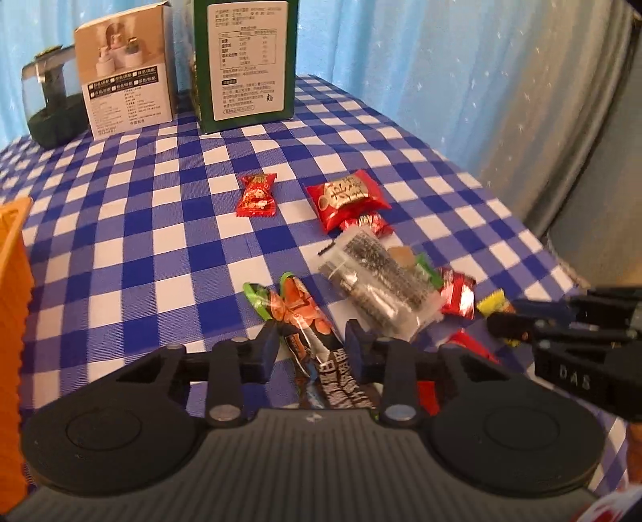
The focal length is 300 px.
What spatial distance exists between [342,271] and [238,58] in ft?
0.911

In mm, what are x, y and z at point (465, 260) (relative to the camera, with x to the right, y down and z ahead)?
(130, 5, 233)

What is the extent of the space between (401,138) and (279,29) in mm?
209

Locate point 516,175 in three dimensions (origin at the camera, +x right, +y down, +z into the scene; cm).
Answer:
(73.4, -28.3, 87.2)

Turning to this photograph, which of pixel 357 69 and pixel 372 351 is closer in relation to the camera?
pixel 372 351

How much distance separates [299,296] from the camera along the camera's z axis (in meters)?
0.178

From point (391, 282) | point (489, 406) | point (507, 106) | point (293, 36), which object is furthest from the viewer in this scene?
point (507, 106)

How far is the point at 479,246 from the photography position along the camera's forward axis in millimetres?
246

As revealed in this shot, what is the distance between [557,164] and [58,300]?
1252mm

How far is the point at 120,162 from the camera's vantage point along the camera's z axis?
0.290m

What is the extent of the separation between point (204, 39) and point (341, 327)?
321 mm

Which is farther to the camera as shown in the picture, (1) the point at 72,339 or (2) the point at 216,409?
(1) the point at 72,339

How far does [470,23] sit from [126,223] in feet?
2.646

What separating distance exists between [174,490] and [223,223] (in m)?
0.219

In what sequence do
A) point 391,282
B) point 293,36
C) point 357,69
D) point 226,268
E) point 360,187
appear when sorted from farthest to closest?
point 357,69
point 293,36
point 360,187
point 226,268
point 391,282

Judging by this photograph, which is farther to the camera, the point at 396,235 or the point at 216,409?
the point at 396,235

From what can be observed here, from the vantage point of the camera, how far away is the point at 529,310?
15.2 cm

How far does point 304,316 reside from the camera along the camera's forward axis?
162 mm

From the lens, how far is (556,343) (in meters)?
0.106

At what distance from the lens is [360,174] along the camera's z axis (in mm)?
253

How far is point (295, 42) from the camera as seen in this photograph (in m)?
0.299

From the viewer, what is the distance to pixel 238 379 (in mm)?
74

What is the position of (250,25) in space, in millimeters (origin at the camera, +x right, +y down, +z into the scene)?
(-70, -258, 261)
